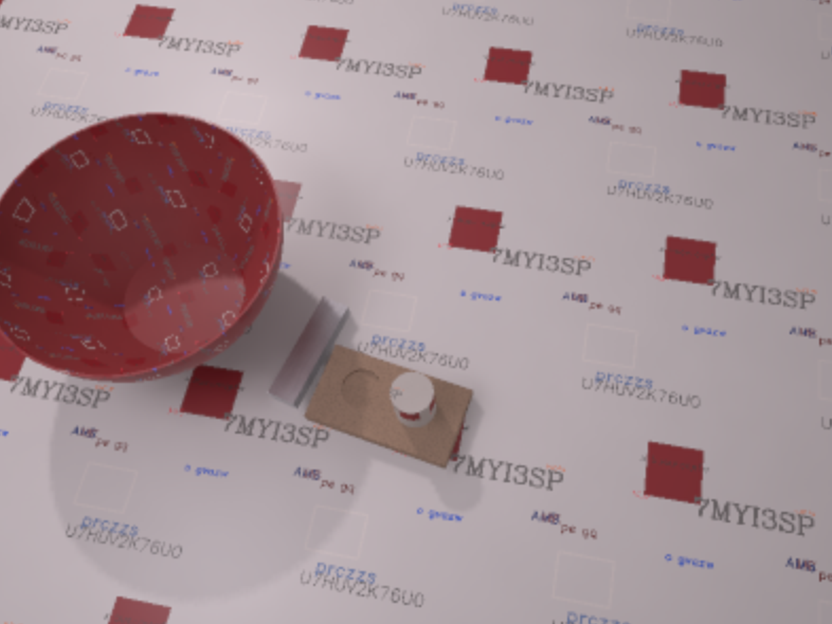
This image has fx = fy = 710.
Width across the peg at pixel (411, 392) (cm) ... 3.4
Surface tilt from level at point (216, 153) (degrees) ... 70
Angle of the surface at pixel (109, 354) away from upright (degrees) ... 36
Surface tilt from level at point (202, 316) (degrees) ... 0
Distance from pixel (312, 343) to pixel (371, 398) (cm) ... 7.2
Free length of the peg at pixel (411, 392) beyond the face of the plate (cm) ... 4.2
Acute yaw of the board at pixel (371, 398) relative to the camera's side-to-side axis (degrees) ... 21
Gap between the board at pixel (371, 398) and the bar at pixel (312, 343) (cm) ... 0.7
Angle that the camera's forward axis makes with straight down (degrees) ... 25
